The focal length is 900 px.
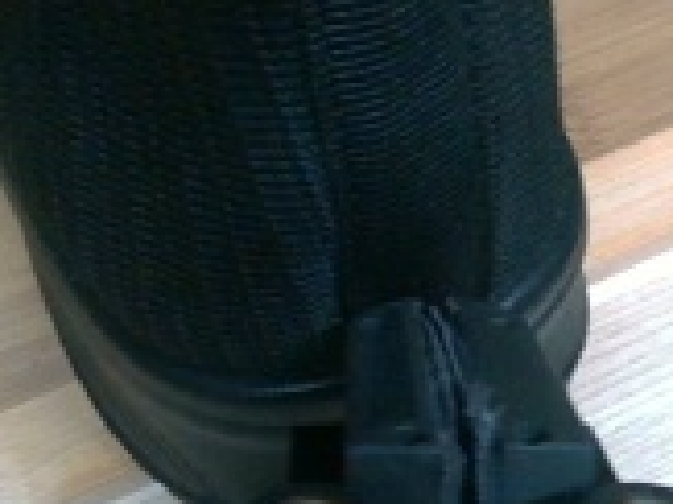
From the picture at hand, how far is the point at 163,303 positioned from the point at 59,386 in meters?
0.054

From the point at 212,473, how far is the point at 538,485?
46 mm

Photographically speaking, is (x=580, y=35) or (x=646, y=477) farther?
(x=580, y=35)

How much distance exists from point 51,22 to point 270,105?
0.084 feet

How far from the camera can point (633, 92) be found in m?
0.193

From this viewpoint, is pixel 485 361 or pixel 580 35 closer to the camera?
pixel 485 361

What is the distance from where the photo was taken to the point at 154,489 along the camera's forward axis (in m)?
0.157

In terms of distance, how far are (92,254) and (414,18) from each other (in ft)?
0.165

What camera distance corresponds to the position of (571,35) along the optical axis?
7.94 inches

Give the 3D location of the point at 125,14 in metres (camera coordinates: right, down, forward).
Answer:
(-0.021, -0.023, 0.091)

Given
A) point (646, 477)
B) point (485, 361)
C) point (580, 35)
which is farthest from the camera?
point (580, 35)

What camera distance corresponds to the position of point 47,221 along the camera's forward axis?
116mm

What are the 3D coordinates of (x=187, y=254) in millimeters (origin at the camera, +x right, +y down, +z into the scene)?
(-18, 0, 107)

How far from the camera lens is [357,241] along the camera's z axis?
96 millimetres

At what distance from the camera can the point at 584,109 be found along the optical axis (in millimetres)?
191

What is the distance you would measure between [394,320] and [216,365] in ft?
0.066

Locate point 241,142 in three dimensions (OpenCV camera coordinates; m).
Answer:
(-0.010, -0.011, 0.096)

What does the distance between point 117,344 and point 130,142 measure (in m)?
0.031

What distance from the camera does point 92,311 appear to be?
120 mm

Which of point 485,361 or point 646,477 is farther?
point 646,477

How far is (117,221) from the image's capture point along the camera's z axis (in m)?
0.108

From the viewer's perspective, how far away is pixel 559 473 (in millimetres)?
79

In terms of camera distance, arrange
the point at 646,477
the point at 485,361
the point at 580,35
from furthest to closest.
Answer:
1. the point at 580,35
2. the point at 646,477
3. the point at 485,361
